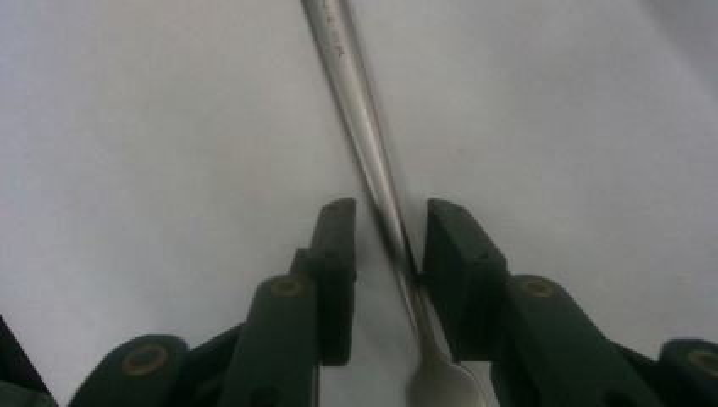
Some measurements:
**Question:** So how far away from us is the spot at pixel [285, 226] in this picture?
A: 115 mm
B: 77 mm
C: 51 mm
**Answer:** A: 115 mm

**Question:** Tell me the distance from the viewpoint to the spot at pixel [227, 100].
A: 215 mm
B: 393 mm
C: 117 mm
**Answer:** C: 117 mm

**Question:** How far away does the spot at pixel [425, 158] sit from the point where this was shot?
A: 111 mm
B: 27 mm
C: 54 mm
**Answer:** A: 111 mm

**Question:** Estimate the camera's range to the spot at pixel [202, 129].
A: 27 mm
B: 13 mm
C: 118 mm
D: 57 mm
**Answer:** C: 118 mm

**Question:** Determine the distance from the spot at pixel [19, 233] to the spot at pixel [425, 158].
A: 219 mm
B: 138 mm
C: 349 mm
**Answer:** B: 138 mm

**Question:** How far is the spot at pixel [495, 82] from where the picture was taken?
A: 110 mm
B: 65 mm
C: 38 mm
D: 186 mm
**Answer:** A: 110 mm

